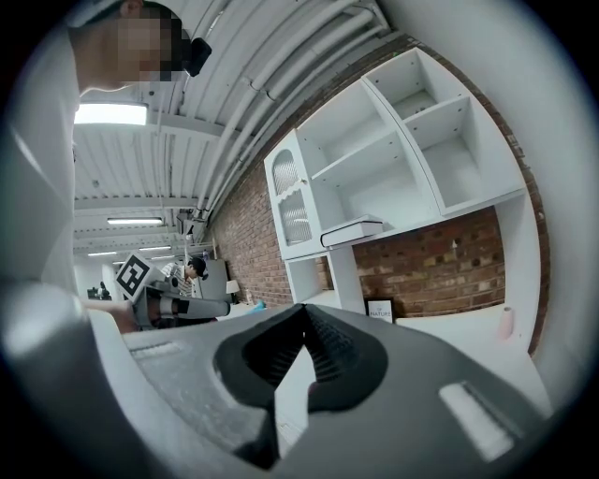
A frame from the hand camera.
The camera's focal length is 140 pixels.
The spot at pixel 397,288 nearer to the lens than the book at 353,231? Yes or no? no
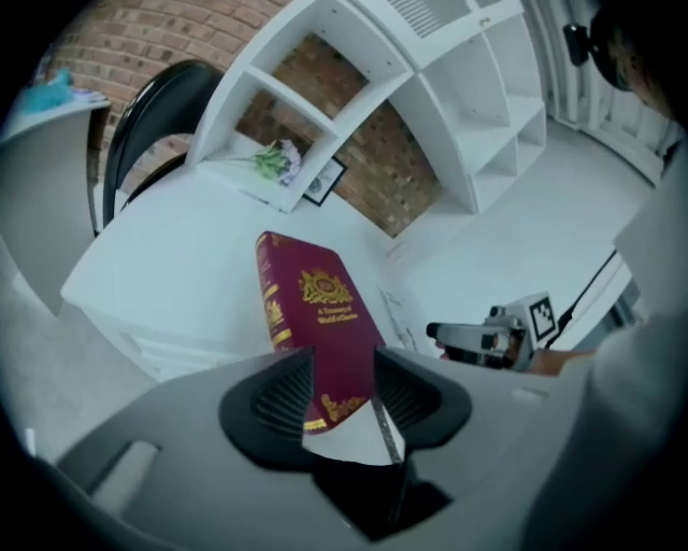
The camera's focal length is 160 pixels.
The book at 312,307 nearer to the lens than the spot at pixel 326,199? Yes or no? yes
